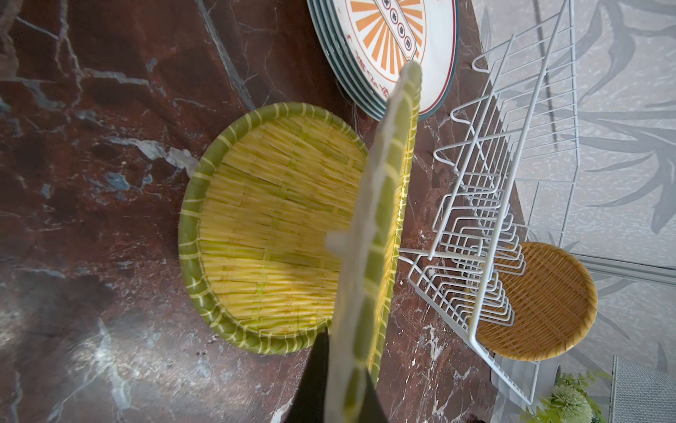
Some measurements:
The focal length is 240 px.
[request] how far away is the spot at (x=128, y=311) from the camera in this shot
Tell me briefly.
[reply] 13.6 centimeters, roughly.
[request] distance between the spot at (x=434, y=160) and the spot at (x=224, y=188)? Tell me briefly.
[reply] ~29.2 centimeters
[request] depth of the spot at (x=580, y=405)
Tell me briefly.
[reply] About 46.1 centimeters from the camera.
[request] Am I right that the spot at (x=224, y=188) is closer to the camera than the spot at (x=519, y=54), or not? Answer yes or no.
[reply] yes
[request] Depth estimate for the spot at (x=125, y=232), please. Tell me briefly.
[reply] 13.3 centimeters or so.
